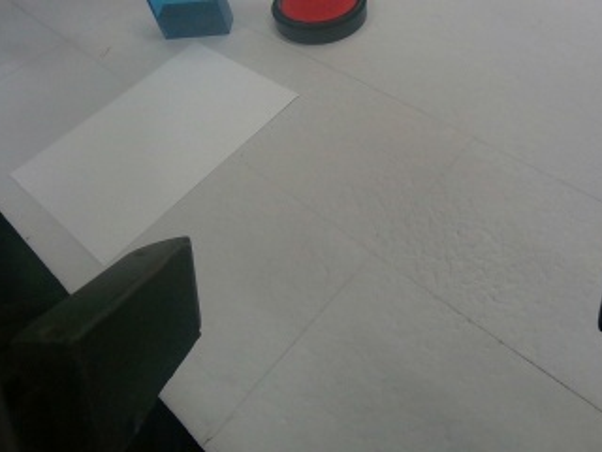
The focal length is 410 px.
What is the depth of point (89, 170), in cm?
24.3
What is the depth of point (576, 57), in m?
0.259
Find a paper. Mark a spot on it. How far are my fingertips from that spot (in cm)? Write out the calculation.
Where the fingertips would meet: pixel (392, 256), depth: about 11.2 cm
Paper: pixel (119, 170), depth: about 24.1 cm
Ahead = object depth - fingertip depth = 24.1 - 11.2 = 12.9 cm
Right of the fingertips: about -15.1 cm
Down from the fingertips: about -4.2 cm
Straight-line distance = sqrt(ahead^2 + right^2 + down^2) = sqrt(12.9^2 + (-15.1)^2 + (-4.2)^2) = 20.3 cm
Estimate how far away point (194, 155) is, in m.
0.242
